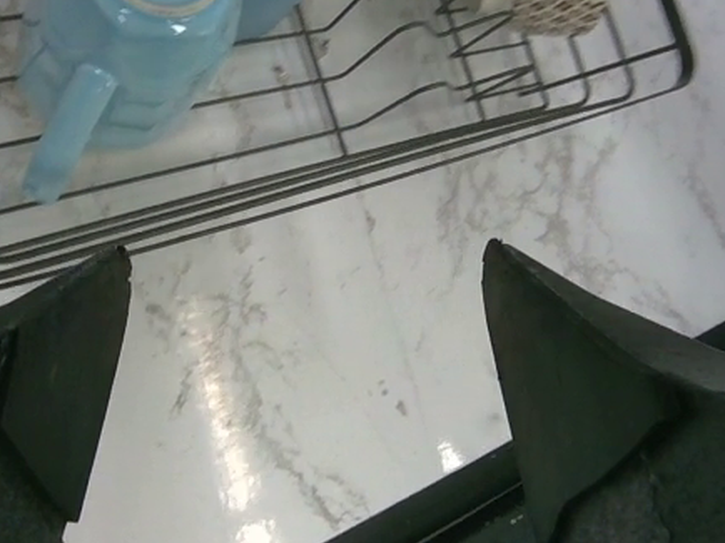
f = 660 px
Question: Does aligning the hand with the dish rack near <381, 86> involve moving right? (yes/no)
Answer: yes

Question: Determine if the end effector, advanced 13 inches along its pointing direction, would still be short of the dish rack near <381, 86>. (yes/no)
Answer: no

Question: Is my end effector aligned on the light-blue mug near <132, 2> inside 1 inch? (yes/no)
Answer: no

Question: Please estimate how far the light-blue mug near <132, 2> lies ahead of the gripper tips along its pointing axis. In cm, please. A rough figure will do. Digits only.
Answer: 10

